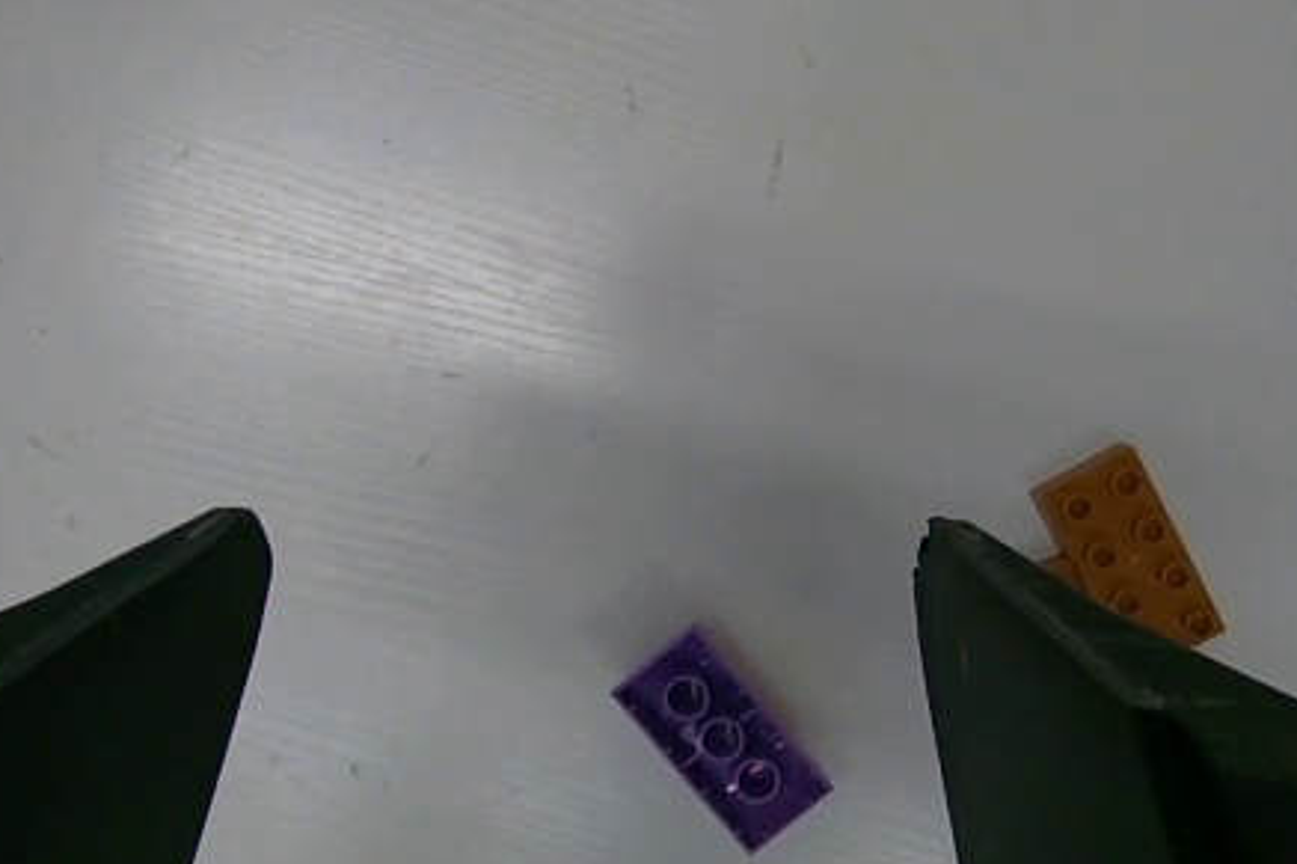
- If the orange-brown lego @ 1105,512 is struck on the side facing toward the purple lego @ 684,696, which way does it get knocked from the camera's view, right or left?
= right
- If the purple lego @ 684,696's image x-coordinate (increasing rightward) were mistakenly reported using the orange-brown lego @ 1105,512's, would the value be too large or too small?
= too large
- Sweeping a ruler's edge bottom-to-top across the picture, which object does it meet first, the orange-brown lego @ 1105,512 or the purple lego @ 684,696?
= the purple lego
